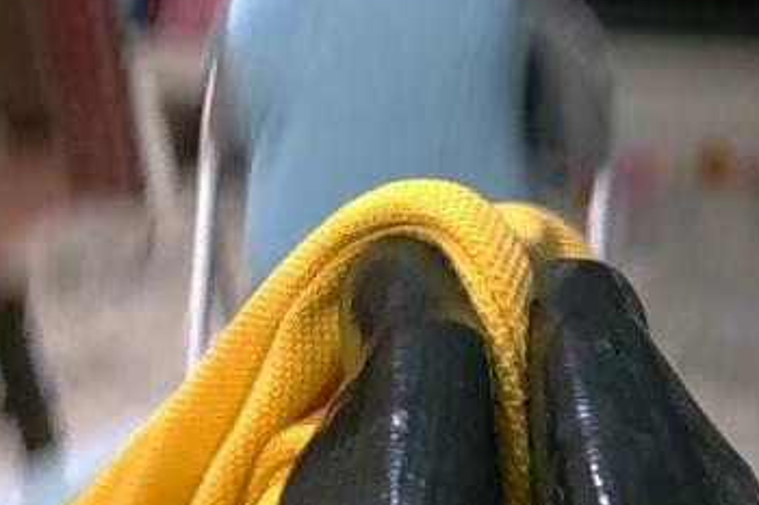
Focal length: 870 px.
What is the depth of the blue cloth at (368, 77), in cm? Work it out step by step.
True size ≈ 30.2 cm
Edge pixels: (232, 91), (523, 63)
Size in pixels = √((523 − 232)² + (91 − 63)²) = 292 px
Distance = focal length × true size ÷ size in pixels = 870 × 30.2 ÷ 292 = 90.0 cm
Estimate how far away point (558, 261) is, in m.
0.09
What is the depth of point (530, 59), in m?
0.92
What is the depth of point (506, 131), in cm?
87.3
